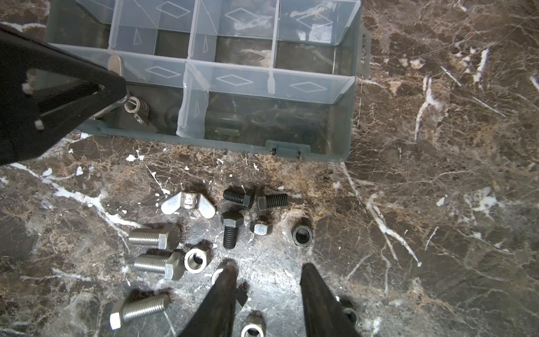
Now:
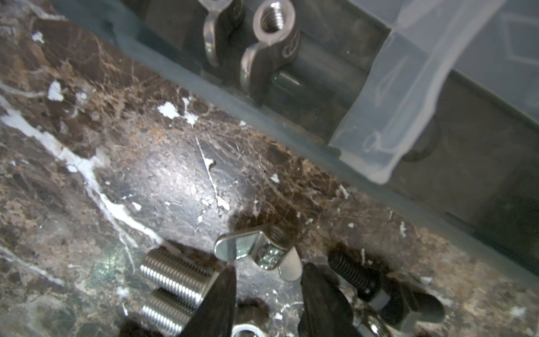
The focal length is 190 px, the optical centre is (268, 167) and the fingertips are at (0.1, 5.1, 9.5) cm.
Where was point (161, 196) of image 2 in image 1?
[135, 200]
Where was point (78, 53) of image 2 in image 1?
[88, 150]
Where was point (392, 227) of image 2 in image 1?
[250, 168]
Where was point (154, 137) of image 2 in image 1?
[126, 172]
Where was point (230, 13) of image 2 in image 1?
[142, 108]
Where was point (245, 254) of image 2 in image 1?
[177, 206]
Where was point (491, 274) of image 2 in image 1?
[311, 171]
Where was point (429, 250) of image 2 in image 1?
[273, 172]
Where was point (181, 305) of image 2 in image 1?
[155, 255]
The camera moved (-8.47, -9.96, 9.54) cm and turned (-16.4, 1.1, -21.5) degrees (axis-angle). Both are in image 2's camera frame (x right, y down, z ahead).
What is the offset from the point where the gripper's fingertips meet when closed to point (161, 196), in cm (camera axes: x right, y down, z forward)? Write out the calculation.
Match in image 1: (135, 200)
Lens distortion: small
Corrected for the turn = (135, 200) rotated by (16.4, -1.1, 21.5) degrees = (133, 92)
Parallax in y = 92 - 196 = -104 px
Pixels from centre = 92 - 167 = -75 px
Depth = (focal length × move down - pixels from centre × move ahead) / parallax = (190 × (-9.96) - (-75) × 9.54) / (-104) = (-1892.4 - (-715.5)) / (-104) = -1176.9 / (-104) = 11.3 cm
Right of the camera = (x - centre x) × depth / focal length = (161 - 268) × 11.3 / 190 = -6.4 cm
Down from the camera = (y - centre y) × depth / focal length = (196 - 167) × 11.3 / 190 = 1.7 cm
Offset = (right, down, depth) - fingertips = (-6.4, 1.7, 11.3) - (0.1, 5.1, 9.5) = (-6.5, -3.4, 1.8) cm
Would the fingertips close on that exact spot? no
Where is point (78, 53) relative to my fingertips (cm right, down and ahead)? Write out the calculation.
Match in image 1: (88, 150)
Lens distortion: small, but non-square pixels can throw off triangulation
Estimated depth ≈ 9.9 cm
Right of the camera ≈ -10.0 cm
Down from the camera ≈ -5.6 cm
Offset = (right, down, depth) - fingertips = (-10.0, -5.6, 9.9) - (0.1, 5.1, 9.5) = (-10.1, -10.7, 0.4) cm
Would the fingertips close on that exact spot? no
